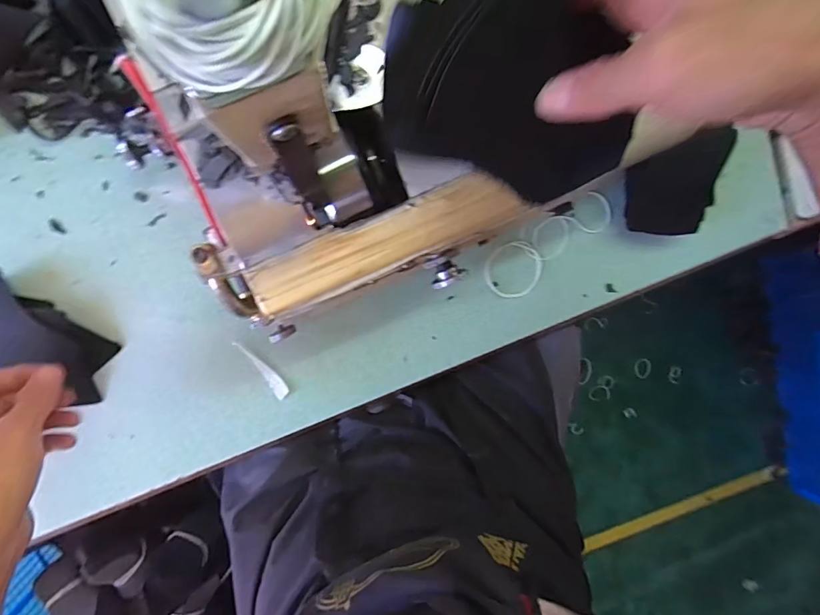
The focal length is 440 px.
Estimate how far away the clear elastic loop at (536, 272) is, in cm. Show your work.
Endpoints: (483, 269), (543, 269)
True size ≈ 6.3 cm
Size in the image = 543 − 483 = 60 px
Distance = focal length × true size ÷ size in the image = 440 × 6.3 ÷ 60 = 46.2 cm
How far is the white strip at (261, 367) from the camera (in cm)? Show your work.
Endpoints: (235, 341), (283, 400)
True size ≈ 7.5 cm
Size in the image = √((283 − 235)² + (400 − 341)²) = 76 px
Distance = focal length × true size ÷ size in the image = 440 × 7.5 ÷ 76 = 43.4 cm
